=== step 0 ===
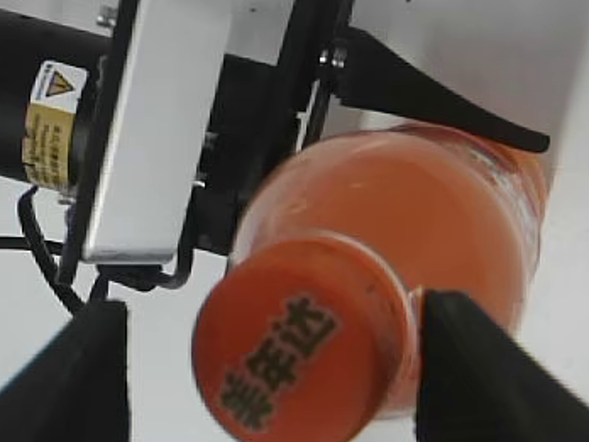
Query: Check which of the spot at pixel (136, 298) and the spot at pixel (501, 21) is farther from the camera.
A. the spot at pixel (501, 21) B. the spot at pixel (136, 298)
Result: B
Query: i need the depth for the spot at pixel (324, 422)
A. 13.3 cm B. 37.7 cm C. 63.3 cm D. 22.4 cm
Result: A
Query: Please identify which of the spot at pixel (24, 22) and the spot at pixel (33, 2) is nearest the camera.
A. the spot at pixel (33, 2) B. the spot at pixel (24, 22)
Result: B
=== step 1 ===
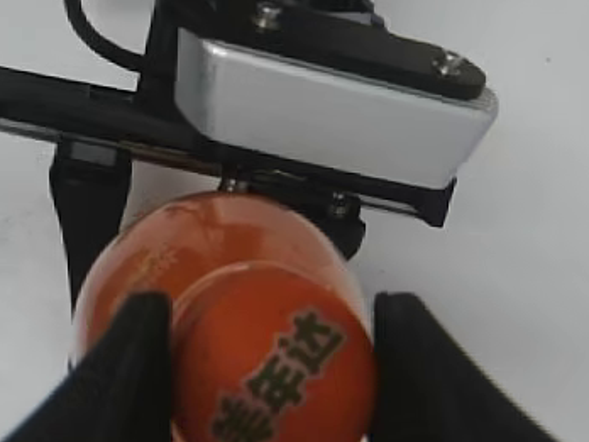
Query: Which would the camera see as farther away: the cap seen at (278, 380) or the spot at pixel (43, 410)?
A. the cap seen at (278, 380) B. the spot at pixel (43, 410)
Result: A
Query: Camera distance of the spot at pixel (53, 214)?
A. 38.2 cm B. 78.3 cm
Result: A
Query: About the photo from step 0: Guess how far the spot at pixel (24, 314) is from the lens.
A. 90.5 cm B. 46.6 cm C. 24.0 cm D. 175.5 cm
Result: B
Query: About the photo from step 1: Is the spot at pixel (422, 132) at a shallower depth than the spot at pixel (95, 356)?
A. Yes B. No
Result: B
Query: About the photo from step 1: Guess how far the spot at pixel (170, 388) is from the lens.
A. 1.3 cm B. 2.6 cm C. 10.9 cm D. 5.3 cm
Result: C
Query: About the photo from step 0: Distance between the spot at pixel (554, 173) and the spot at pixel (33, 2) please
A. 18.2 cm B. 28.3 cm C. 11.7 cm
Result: B
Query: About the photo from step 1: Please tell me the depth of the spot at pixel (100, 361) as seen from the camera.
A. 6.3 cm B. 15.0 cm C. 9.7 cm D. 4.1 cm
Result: C
